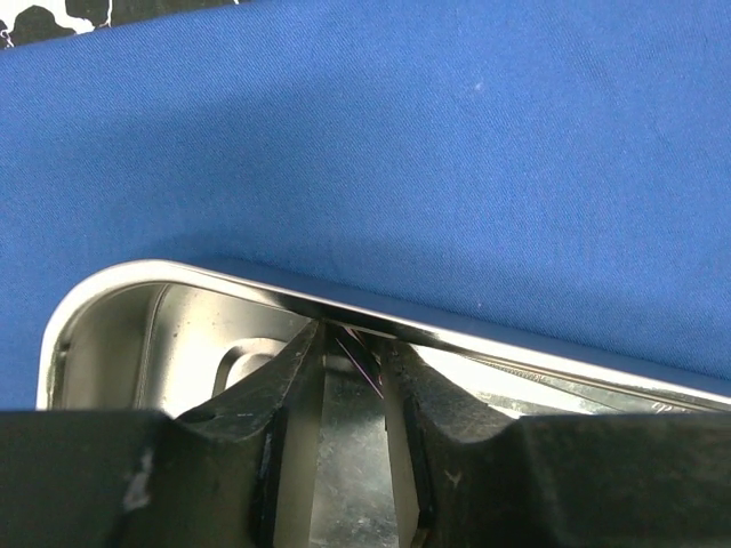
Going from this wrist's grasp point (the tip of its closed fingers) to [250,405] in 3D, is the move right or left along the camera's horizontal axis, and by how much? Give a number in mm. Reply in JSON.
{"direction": "left", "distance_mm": 17}

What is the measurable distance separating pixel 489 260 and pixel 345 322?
5.3 centimetres

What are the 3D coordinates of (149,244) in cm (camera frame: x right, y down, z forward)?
(-6.7, -1.0, 14.4)

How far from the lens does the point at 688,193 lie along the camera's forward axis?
0.453 feet

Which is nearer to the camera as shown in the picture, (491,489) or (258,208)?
(491,489)

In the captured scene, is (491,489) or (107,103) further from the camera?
(107,103)

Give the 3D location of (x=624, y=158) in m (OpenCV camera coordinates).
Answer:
(0.082, -0.036, 0.136)

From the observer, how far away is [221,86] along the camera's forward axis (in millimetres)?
133

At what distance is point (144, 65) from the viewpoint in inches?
5.20

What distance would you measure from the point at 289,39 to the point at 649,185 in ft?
0.39

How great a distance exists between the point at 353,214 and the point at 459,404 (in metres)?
0.08

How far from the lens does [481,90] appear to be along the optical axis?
13.2cm

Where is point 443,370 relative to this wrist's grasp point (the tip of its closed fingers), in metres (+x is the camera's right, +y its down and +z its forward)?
(0.031, 0.013, 0.004)

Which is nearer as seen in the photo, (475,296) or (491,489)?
(491,489)

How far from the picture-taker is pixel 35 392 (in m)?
0.16

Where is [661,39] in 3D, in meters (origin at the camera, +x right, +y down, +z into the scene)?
(0.088, -0.069, 0.128)

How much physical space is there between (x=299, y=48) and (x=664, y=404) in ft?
0.54

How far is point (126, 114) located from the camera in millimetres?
135

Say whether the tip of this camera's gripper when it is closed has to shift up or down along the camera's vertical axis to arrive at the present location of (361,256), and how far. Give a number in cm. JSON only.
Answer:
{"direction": "up", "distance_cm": 2.6}

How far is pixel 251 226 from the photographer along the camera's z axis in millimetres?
142

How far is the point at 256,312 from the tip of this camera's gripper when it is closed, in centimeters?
3.4

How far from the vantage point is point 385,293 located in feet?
0.48

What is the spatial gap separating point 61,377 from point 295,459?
99 millimetres

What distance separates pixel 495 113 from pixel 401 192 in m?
0.04

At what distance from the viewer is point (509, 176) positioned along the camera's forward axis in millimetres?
138
